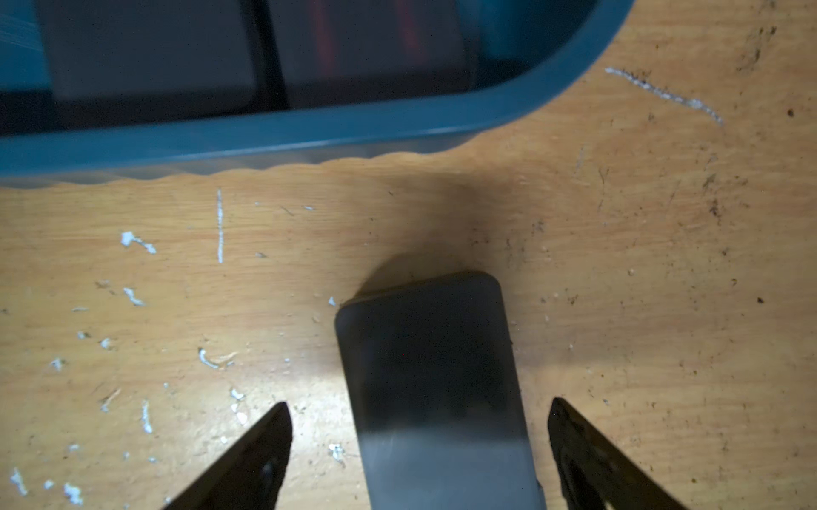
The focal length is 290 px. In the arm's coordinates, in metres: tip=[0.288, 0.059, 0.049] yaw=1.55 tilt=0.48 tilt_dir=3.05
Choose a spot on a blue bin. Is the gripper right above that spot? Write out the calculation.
Blue bin: at (72, 156)
Going straight down, the gripper lands at: (424, 399)
Error right in the image ≈ -0.085 m
Error up in the image ≈ 0.070 m
Image right, in the arm's axes = (cos(yaw), sin(yaw)) = (cos(1.55), sin(1.55)) = (0.021, 1.000)
Image up, in the arm's axes = (-sin(yaw), cos(yaw)) = (-1.000, 0.021)
Move = error right × image right + error up × image up = -0.085 × (0.021, 1.000) + 0.070 × (-1.000, 0.021) = (-0.072, -0.084) m
New position = tip + move = (0.288, 0.059) + (-0.072, -0.084) = (0.216, -0.025) m
Length of the move = √((-0.072)² + (-0.084)²) = 0.111 m
Lined up (within 0.02 m)? 0.111 ≥ 0.02, so no
